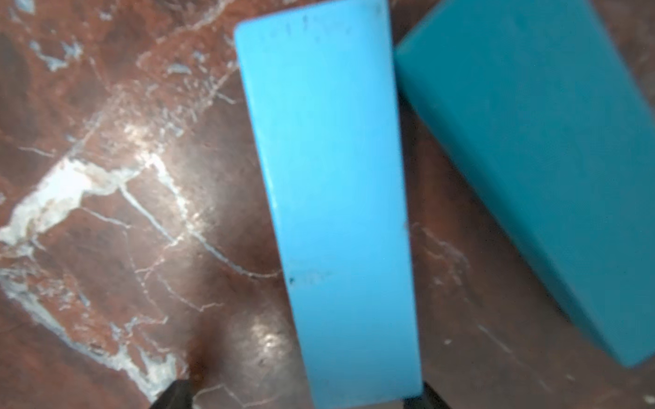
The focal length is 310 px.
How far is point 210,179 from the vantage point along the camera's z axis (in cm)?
7.8

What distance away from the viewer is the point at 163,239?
3.21 inches

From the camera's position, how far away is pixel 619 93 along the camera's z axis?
65 mm

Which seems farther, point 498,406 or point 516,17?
point 498,406

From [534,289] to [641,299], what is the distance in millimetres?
20

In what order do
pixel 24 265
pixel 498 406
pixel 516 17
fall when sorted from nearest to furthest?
1. pixel 516 17
2. pixel 24 265
3. pixel 498 406

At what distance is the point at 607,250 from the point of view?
0.238ft

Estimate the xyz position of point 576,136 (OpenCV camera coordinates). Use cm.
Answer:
(4.8, -1.2, 6.6)

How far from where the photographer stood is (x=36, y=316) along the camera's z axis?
0.085 metres

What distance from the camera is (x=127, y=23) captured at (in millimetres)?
68

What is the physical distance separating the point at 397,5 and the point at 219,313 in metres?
0.086

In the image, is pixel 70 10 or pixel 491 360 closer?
pixel 70 10

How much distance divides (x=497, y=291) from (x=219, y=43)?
9.3 centimetres

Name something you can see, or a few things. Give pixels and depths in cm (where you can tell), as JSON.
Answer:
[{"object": "teal block", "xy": [561, 165], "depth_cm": 6.7}, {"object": "marble table", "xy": [53, 173], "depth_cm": 7.5}, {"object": "light-blue block", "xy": [329, 198]}]

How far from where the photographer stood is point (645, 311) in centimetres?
7.7

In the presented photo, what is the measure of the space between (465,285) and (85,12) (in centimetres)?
11.3

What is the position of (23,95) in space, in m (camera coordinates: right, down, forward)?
(-0.074, -0.025, 0.070)

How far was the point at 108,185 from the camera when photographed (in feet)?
0.253
